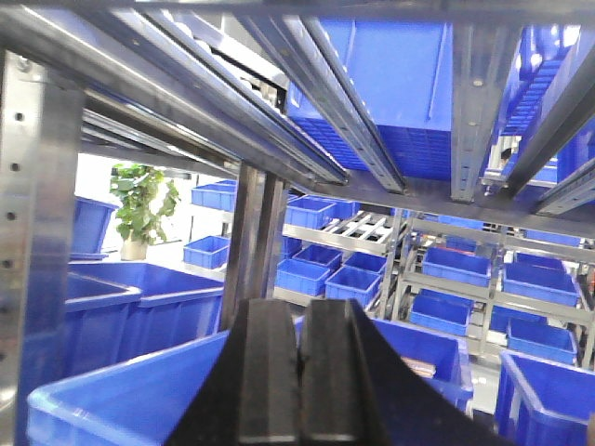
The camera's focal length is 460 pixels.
The spot at column 314, row 192 or the spot at column 322, row 144, farther from camera?
A. the spot at column 322, row 144
B. the spot at column 314, row 192
B
The spot at column 391, row 169 or the spot at column 234, row 89, farther from camera?
A. the spot at column 391, row 169
B. the spot at column 234, row 89
A
The spot at column 390, row 113 or the spot at column 90, row 239, farther from camera?
A. the spot at column 90, row 239
B. the spot at column 390, row 113
A
How far does the spot at column 280, row 167 lie from the point of view of this shot?
A. 22.2 inches
B. 36.6 inches
B
How far apart are the spot at column 391, row 169 and the spot at column 314, row 192 in real space, point to point?
A. 5.4 inches
B. 11.9 inches
B
